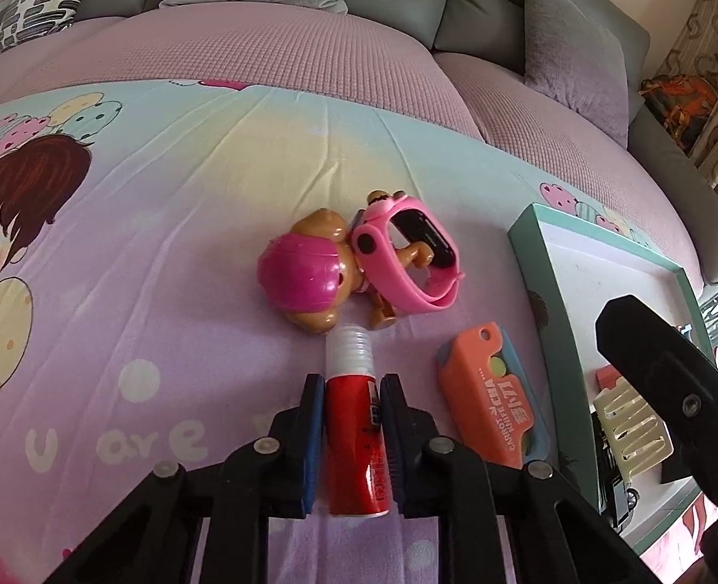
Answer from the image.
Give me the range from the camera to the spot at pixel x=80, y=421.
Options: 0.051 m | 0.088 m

0.088 m

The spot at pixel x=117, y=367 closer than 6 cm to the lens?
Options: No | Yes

No

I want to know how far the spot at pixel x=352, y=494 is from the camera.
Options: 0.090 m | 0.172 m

0.090 m

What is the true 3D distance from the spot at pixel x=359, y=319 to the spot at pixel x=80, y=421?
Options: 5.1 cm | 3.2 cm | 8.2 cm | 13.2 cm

13.2 cm

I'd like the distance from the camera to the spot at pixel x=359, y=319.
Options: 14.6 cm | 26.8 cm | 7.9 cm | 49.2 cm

14.6 cm

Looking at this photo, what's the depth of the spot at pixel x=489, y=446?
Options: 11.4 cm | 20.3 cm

11.4 cm

